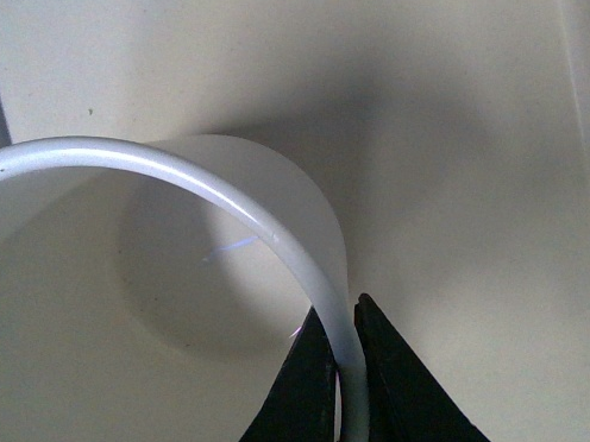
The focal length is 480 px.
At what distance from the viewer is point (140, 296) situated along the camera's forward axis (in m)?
0.167

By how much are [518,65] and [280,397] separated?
5.49 inches

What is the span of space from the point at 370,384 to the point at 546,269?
0.387 feet

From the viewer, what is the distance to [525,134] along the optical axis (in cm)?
15.9

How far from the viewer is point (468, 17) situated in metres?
0.153

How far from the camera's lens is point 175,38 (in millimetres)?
152

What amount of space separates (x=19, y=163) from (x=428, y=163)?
124 millimetres

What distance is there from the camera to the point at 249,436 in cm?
6.5

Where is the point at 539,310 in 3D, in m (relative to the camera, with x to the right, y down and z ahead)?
(0.087, 0.032, 0.167)

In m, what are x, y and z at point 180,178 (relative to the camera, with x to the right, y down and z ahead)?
(-0.017, -0.006, 0.070)

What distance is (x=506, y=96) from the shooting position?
0.515 feet

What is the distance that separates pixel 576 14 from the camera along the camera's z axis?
0.153m

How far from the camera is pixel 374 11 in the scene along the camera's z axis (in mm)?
152

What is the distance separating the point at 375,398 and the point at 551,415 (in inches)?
5.31

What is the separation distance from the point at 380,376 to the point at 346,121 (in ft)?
0.328

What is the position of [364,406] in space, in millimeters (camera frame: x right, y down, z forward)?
(11, 30, 77)

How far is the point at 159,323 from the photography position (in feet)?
0.552

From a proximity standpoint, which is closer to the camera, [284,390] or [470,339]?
[284,390]

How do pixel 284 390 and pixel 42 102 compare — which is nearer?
pixel 284 390

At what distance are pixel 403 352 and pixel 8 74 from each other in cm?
14.7
